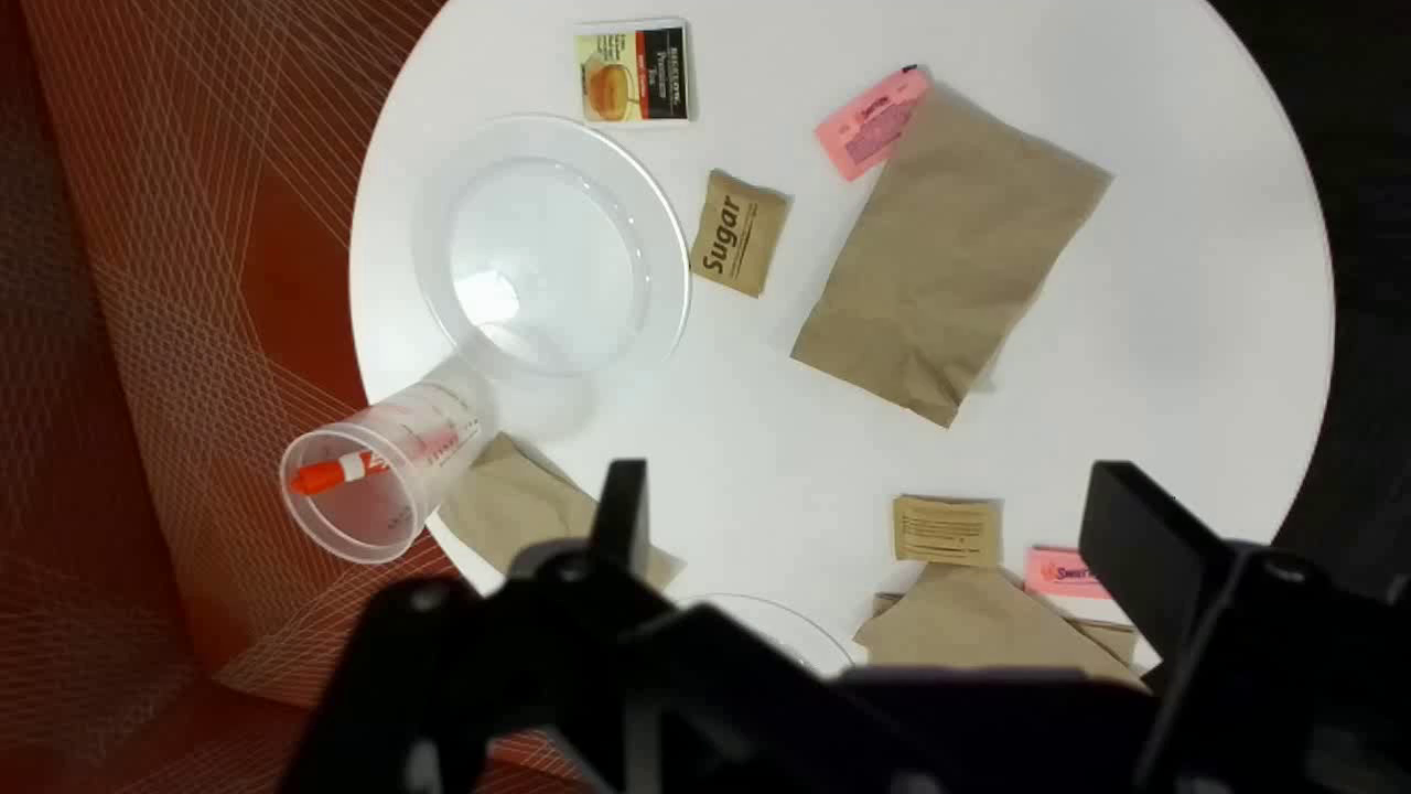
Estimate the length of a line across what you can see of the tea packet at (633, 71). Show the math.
Physical size ≈ 6.4 cm
Edges: (578, 71), (689, 71)
Apparent size = 689 − 578 = 111 px
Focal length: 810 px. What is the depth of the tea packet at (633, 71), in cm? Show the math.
Depth = focal length × physical size / apparent size = 810 × 6.4 / 111 = 46.7 cm
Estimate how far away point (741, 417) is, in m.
0.526
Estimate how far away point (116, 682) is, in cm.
108.2
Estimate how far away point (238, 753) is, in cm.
115.7
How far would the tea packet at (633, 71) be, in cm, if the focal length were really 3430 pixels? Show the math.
Depth = focal length × physical size / apparent size = 3430 × 6.4 / 111 = 197.8 cm
